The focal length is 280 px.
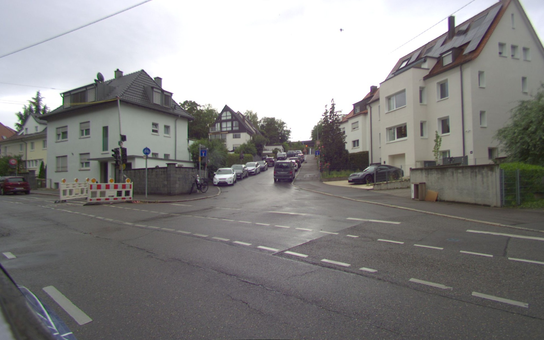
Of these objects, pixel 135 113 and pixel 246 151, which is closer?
pixel 135 113

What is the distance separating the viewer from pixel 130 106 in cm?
2527

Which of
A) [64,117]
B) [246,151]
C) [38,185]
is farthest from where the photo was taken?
[246,151]

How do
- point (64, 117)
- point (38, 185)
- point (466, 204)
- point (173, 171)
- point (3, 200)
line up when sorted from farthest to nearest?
point (38, 185) → point (64, 117) → point (3, 200) → point (173, 171) → point (466, 204)

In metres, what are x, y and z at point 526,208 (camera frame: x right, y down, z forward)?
(8.87, 1.31, 9.70)

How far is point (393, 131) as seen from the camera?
2920 cm

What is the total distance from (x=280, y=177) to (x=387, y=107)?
42.0 feet

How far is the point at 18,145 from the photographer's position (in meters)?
45.9

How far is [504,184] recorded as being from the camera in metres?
10.1

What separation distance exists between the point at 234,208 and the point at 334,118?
23.4m

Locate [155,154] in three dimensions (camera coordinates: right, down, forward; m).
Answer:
(-11.05, -1.36, 27.88)

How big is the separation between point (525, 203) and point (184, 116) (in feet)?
91.5

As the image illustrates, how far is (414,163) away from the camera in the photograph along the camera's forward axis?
24.8 m

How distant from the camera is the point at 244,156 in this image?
4236 cm

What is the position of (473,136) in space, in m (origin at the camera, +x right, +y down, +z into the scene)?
(15.50, -2.38, 21.25)

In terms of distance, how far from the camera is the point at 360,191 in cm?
1757

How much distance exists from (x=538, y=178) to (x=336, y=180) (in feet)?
54.9

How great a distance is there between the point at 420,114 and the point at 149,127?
81.8ft

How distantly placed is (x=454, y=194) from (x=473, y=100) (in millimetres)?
13669

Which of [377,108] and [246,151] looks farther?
[246,151]

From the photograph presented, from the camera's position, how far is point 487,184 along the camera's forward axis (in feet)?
34.4

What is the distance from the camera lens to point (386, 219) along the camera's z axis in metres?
8.13

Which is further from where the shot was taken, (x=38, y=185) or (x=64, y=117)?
(x=38, y=185)
